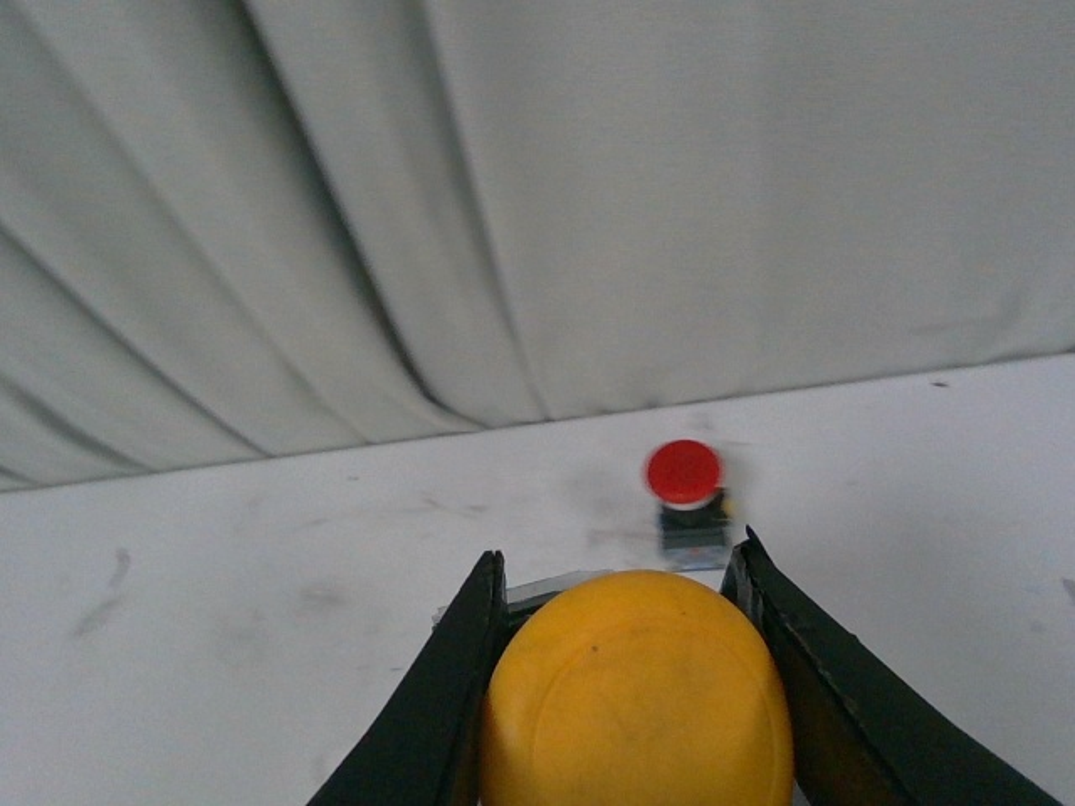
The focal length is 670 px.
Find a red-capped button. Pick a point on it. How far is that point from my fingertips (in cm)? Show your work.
Where the fingertips would meet: at (591, 561), depth ≈ 10.0 cm
Red-capped button: at (684, 471), depth ≈ 32.5 cm
Forward = object depth − fingertip depth = 32.5 − 10.0 = 22.5 cm
Right of the fingertips ≈ 6.3 cm
Down from the fingertips ≈ 0.7 cm
Straight-line distance = √(forward² + right² + down²) = √(22.5² + 6.3² + 0.7²) = 23.4 cm
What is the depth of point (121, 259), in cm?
35.4
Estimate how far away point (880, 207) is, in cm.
31.0
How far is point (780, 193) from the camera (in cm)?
30.6
